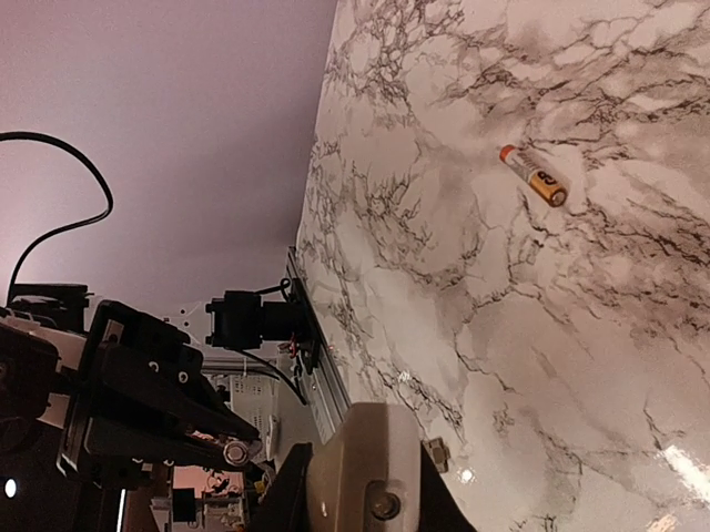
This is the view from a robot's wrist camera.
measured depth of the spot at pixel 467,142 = 22 centimeters
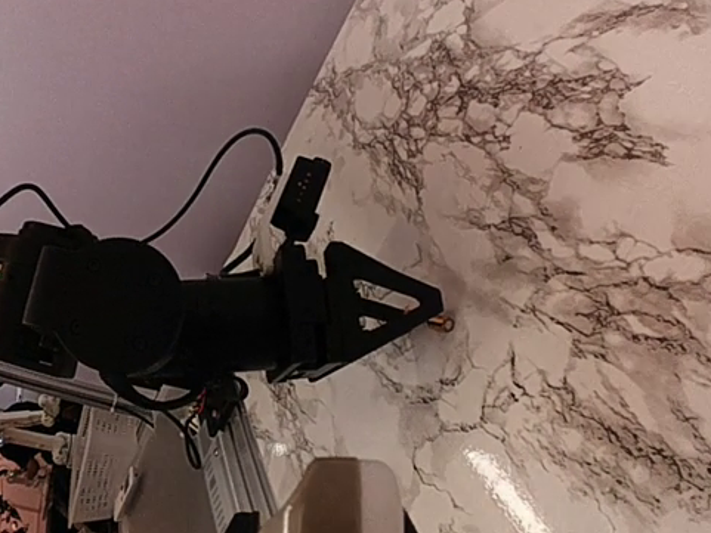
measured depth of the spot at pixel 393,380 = 36 centimeters
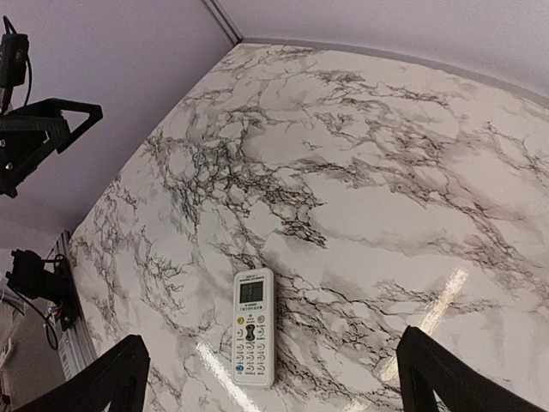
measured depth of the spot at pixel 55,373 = 44 centimeters
